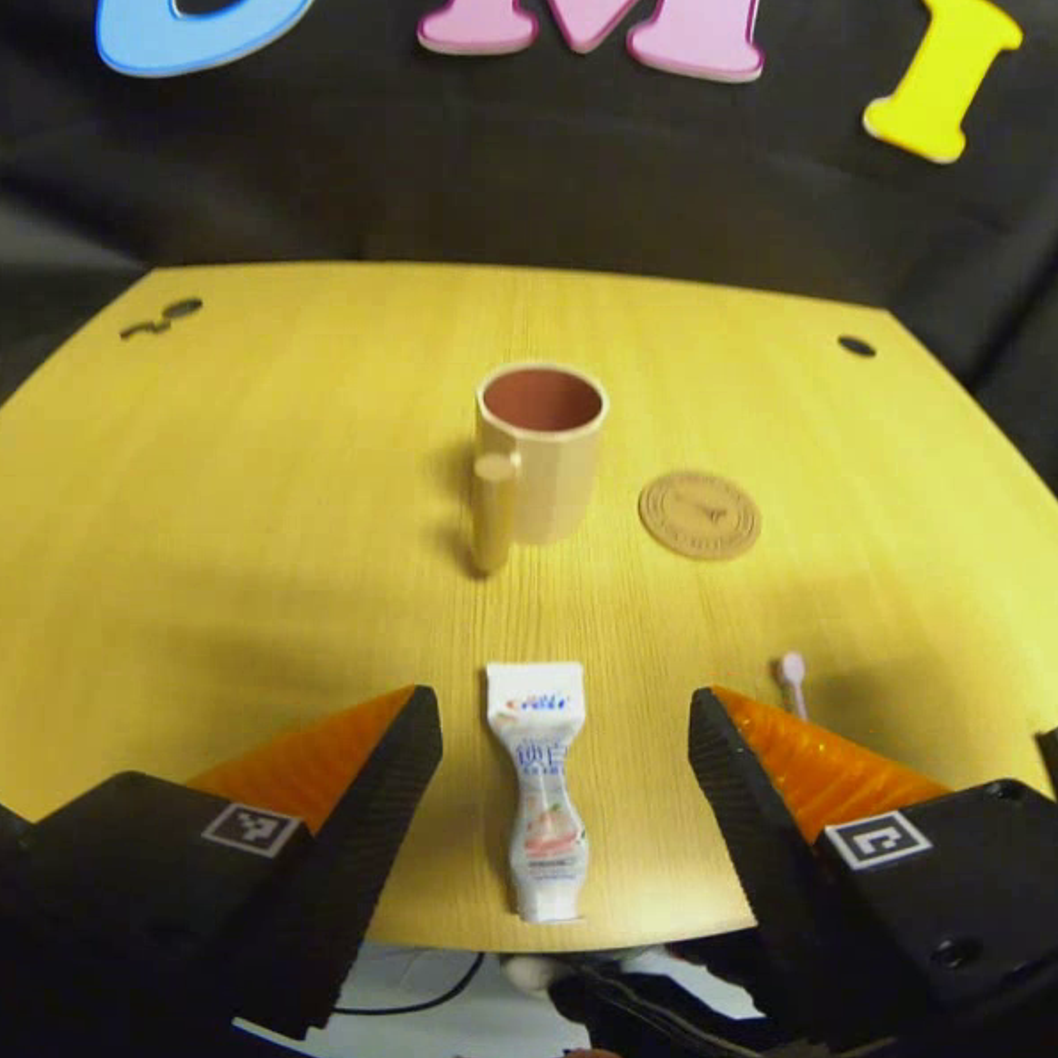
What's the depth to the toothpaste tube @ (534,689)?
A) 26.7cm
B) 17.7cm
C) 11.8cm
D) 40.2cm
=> A
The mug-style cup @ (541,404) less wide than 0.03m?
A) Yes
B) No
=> B
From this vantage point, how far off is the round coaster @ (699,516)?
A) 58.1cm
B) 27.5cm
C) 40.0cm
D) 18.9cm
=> C
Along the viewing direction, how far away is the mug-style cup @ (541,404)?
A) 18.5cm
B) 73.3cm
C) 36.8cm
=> C
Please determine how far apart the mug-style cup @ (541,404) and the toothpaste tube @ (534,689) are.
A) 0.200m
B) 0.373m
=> A
